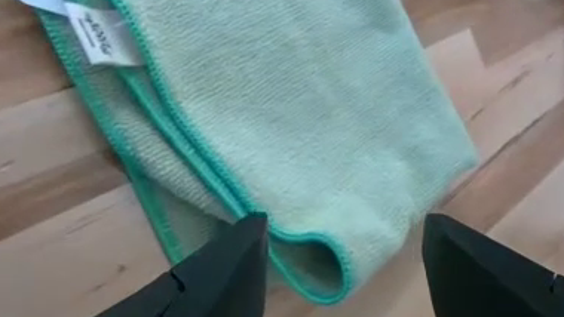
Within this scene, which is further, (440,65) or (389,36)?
(440,65)

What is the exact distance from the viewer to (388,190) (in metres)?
0.242

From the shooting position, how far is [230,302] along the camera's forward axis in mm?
72

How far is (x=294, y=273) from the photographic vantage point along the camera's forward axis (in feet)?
0.649

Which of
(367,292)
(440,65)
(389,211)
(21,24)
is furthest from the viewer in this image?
(440,65)

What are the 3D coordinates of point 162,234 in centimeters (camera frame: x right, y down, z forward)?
(-5.1, 3.3, 20.9)

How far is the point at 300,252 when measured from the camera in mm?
200

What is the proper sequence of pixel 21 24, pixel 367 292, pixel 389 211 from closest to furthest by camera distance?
pixel 21 24 → pixel 389 211 → pixel 367 292

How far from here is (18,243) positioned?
0.596ft

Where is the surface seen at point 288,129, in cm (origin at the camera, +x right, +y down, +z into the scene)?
(0.4, -1.4, 23.3)

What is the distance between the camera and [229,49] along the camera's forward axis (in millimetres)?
223

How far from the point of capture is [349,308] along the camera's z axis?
25.5cm

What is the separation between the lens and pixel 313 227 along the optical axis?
0.202 m

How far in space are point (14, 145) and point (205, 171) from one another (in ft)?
0.233

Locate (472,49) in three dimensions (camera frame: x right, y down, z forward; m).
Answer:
(0.139, -0.079, 0.341)

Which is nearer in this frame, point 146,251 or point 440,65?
point 146,251

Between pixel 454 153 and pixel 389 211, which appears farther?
pixel 454 153

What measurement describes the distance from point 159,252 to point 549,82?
1.151ft

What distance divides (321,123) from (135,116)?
0.091 m

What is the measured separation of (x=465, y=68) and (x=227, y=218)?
0.219 m

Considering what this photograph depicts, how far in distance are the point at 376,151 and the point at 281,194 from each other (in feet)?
0.226

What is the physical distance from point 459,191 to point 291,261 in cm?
16.3

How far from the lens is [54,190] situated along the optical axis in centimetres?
19.0
